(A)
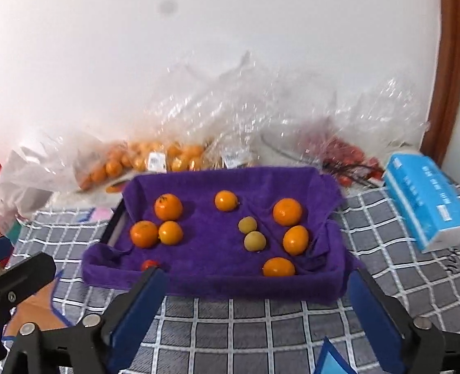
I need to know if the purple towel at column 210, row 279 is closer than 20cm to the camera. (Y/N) N
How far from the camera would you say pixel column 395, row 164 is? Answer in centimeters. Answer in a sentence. From the viewpoint of this photo, pixel column 395, row 164 is 32.5cm away.
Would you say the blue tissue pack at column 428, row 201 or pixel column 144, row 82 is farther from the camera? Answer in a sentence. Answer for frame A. Between pixel column 144, row 82 and the blue tissue pack at column 428, row 201, the one that lies farther from the camera is pixel column 144, row 82.
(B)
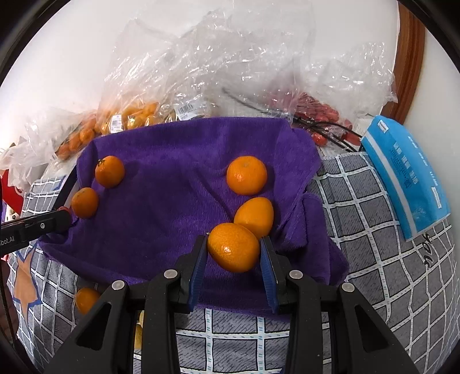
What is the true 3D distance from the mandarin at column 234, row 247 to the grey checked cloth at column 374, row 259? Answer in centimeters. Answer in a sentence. The distance from the mandarin at column 234, row 247 to the grey checked cloth at column 374, row 259 is 14.1cm.
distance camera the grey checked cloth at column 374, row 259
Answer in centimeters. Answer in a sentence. The grey checked cloth at column 374, row 259 lies at roughly 12.3cm from the camera.
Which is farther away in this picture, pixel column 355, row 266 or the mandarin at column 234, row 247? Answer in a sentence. Between pixel column 355, row 266 and the mandarin at column 234, row 247, the object deeper in the scene is pixel column 355, row 266.
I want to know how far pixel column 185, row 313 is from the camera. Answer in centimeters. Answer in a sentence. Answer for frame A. The distance from the camera to pixel column 185, row 313 is 27.0cm.
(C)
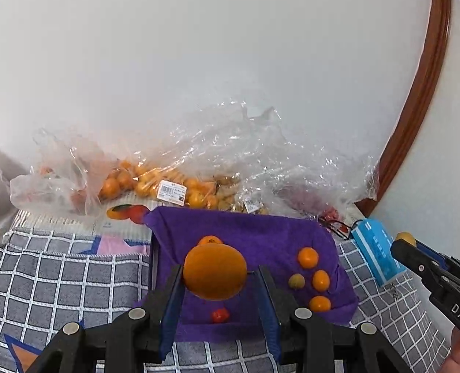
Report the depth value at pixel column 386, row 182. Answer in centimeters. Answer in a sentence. From the lens, pixel column 386, row 182 is about 62.7cm away.
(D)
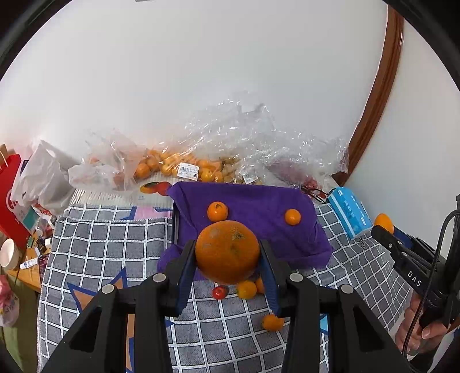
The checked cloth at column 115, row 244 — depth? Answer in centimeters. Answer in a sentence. In this image, the depth of the checked cloth at column 115, row 244 is roughly 28.3cm.
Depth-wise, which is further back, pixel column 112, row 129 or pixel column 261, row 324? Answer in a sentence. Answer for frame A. In terms of distance to the camera, between pixel column 112, row 129 and pixel column 261, row 324 the larger belongs to pixel column 112, row 129.
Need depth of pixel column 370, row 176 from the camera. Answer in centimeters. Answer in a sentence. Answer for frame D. The scene depth at pixel column 370, row 176 is 53.8cm.
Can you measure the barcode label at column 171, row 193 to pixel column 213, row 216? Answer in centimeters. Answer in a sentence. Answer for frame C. Between the barcode label at column 171, row 193 and pixel column 213, row 216, the distance is 9.4cm.
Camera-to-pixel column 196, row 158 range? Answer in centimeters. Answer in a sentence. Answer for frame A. The estimated depth of pixel column 196, row 158 from the camera is 48.5cm.
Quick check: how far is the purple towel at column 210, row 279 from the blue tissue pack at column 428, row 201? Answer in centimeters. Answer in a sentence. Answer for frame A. The straight-line distance between the purple towel at column 210, row 279 and the blue tissue pack at column 428, row 201 is 29.4cm.
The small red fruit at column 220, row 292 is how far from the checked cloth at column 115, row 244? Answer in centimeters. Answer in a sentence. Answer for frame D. Measured point to point, the checked cloth at column 115, row 244 and the small red fruit at column 220, row 292 are 21.4cm apart.
